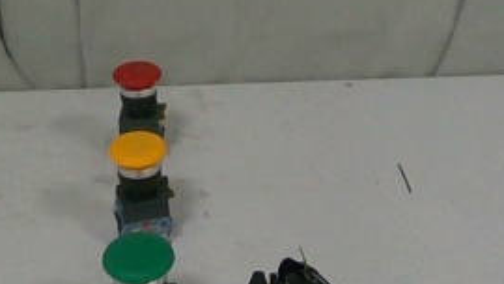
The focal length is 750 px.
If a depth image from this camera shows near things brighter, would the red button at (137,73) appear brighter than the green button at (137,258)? no
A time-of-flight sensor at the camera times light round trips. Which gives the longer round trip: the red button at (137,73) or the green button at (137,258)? the red button
